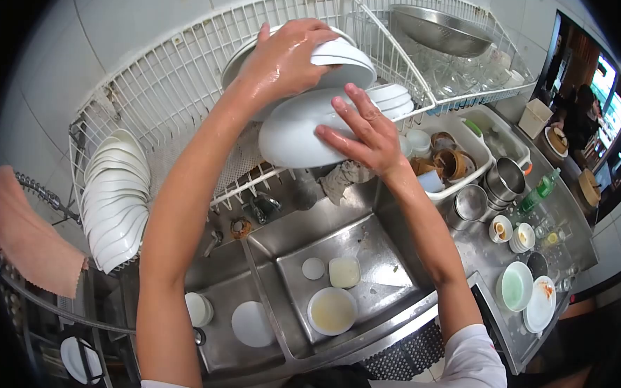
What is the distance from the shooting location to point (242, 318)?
884 millimetres

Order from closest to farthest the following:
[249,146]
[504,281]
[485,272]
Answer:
[249,146]
[504,281]
[485,272]

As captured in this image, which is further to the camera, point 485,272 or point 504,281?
point 485,272

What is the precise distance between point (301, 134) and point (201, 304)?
3.463ft

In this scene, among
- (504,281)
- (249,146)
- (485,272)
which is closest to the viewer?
(249,146)

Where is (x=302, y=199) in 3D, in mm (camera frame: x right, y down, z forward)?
(-32, 22, 831)

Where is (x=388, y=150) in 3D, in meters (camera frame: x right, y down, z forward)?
(0.101, -0.057, 0.263)

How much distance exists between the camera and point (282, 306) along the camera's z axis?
3.116 ft

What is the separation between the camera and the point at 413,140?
2.637ft

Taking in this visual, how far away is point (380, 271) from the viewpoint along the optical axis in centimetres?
99.5

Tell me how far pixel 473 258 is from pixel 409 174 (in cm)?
60.3

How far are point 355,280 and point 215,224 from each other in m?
0.697

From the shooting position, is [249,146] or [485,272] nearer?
[249,146]

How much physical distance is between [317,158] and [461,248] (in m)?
0.719

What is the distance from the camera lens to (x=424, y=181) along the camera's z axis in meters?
0.618

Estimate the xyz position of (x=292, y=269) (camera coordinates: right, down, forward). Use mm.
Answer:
(-93, 389, 1063)

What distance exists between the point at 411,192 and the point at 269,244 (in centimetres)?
89.9

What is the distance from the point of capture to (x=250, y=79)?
189 mm

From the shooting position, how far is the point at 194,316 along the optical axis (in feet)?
2.812

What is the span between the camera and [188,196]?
181 mm

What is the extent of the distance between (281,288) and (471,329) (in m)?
0.930

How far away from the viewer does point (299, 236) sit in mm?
1097
